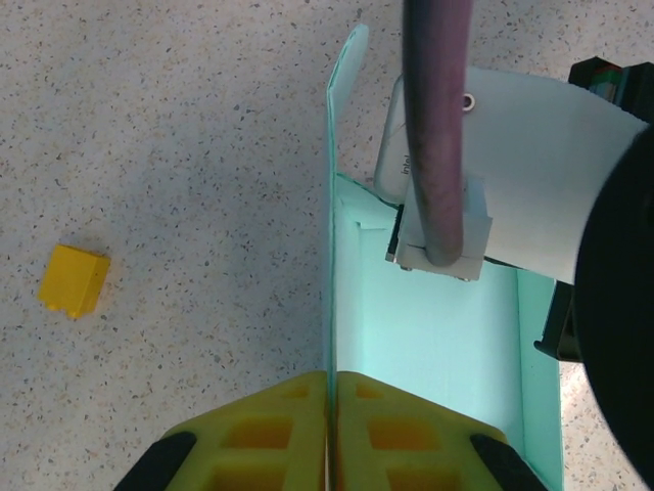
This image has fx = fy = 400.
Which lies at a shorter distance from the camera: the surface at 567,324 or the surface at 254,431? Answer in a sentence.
Of the surface at 254,431 and the surface at 567,324, the one nearer the lens is the surface at 254,431.
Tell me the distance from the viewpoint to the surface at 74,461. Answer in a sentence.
The depth at the surface at 74,461 is 260 mm.
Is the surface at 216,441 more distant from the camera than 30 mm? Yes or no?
yes
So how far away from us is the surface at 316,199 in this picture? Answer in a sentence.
The surface at 316,199 is at a depth of 266 mm.
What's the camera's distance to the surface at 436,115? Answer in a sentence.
The surface at 436,115 appears at a camera distance of 48 mm.
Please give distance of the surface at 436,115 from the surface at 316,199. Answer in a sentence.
The vector from the surface at 436,115 to the surface at 316,199 has a length of 219 mm.
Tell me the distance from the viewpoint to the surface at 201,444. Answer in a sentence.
Seen from the camera, the surface at 201,444 lies at a depth of 60 mm.
